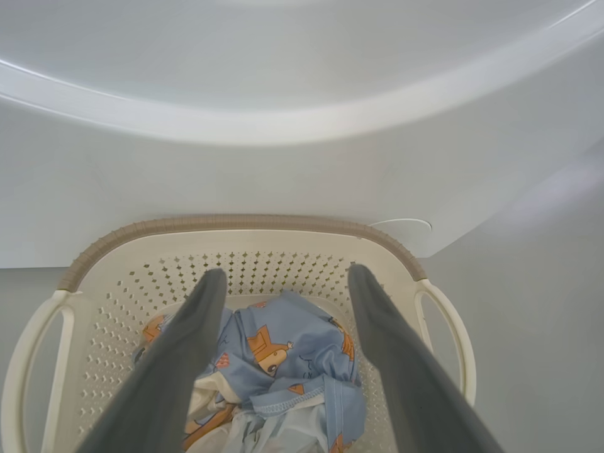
[request] I wonder if the spot at (494, 409) is further away from the camera than the spot at (13, 172).
[reply] Yes
[request] Let me know the depth of the spot at (181, 164). Roughly is fine. Tell me briefly.
[reply] Close to 8 inches.
[request] Tell me the distance from the viewpoint to the spot at (136, 175). Roughly is fine. Tell me briefly.
[reply] It's 8 inches away.
[request] Distance from camera to the spot at (79, 162): does it exceed 20 inches?
[reply] No
[request] Check if the spot at (272, 97) is closer to camera than the spot at (124, 58).
[reply] No
